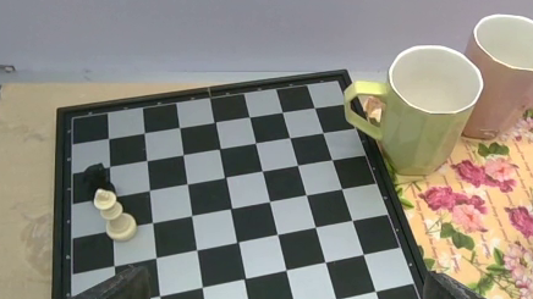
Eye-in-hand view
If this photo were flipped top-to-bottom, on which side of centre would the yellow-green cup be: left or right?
right
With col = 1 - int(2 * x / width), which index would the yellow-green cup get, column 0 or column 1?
column 0
